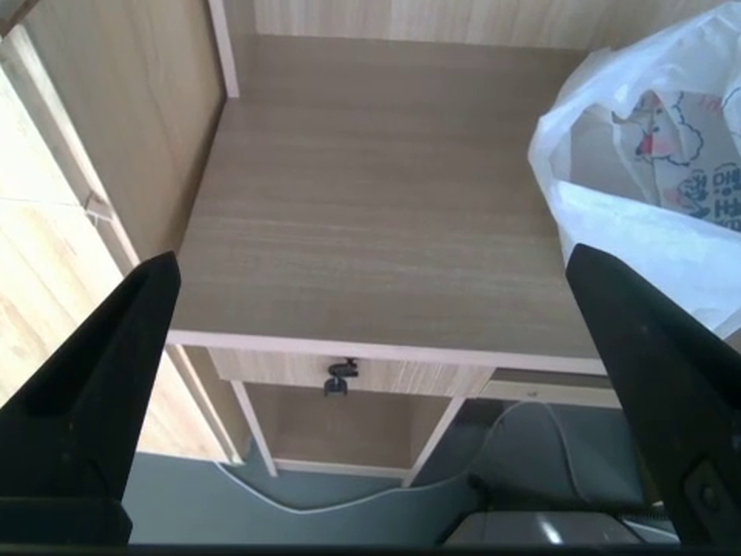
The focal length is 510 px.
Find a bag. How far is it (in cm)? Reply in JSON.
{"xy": [666, 161], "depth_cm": 57.2}
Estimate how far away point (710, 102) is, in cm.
54.7
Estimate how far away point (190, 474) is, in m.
1.077
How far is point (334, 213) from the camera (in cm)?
53.0
